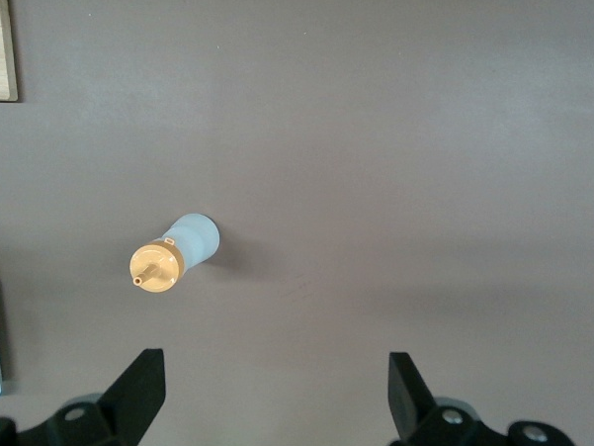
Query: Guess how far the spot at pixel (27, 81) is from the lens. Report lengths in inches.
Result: 20.9 inches.
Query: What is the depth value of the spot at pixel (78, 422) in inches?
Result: 4.1 inches.
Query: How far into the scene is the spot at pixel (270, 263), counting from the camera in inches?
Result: 22.4 inches.
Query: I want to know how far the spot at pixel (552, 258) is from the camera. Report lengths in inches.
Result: 21.9 inches.
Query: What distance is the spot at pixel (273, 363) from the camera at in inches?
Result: 23.5 inches.
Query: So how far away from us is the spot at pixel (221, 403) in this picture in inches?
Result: 24.1 inches.
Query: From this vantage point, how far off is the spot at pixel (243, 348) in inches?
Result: 23.4 inches.
